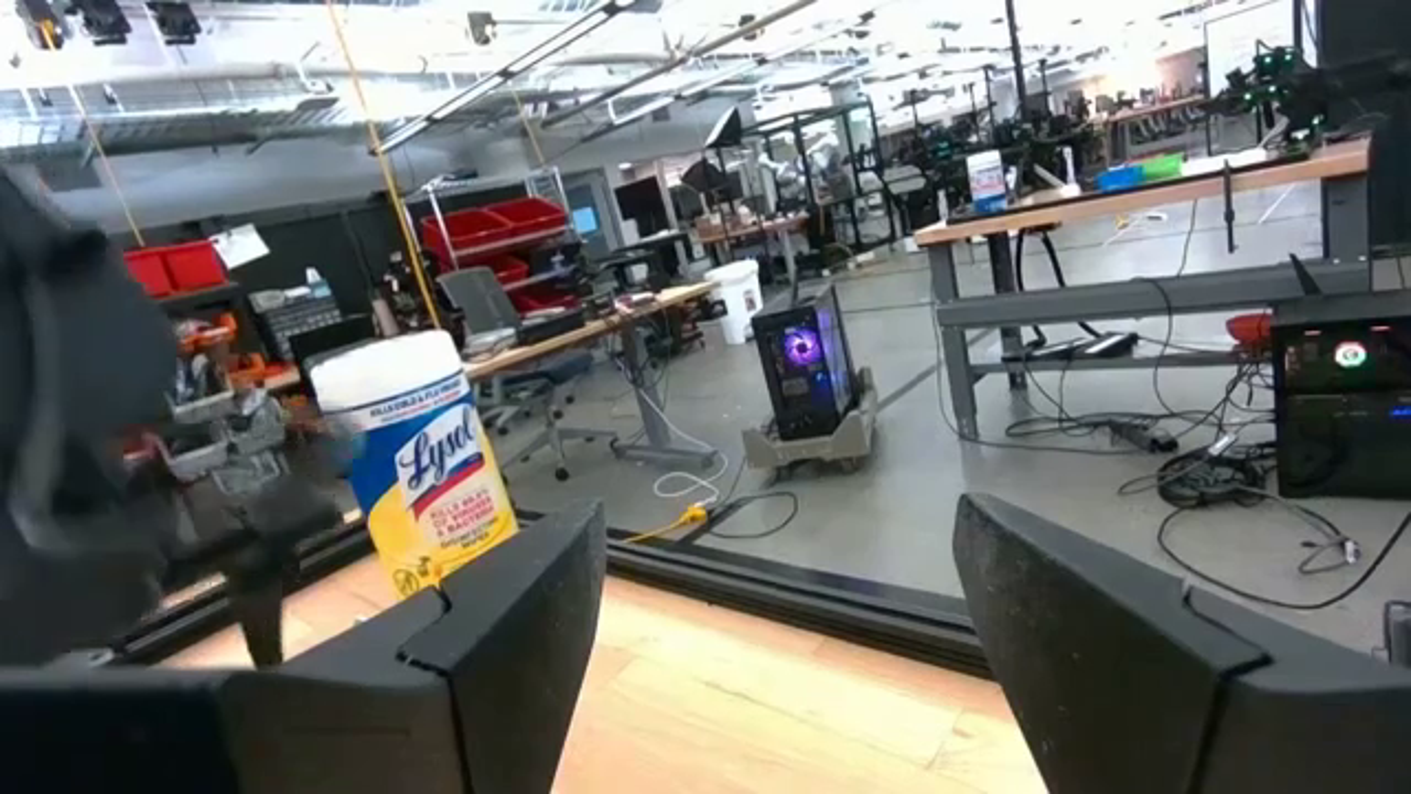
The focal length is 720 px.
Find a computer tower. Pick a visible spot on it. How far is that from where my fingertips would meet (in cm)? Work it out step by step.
Where the fingertips would meet: at (779, 524), depth ≈ 10.9 cm
Computer tower: at (801, 338), depth ≈ 250.9 cm
Ahead = object depth - fingertip depth = 250.9 - 10.9 = 240.0 cm
Right of the fingertips ≈ 30.8 cm
Down from the fingertips ≈ -23.9 cm
Straight-line distance = √(ahead² + right² + down²) = √(240.0² + 30.8² + (-23.9)²) = 243.1 cm
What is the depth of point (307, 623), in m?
0.608
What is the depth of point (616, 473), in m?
3.220
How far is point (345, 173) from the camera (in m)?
4.585
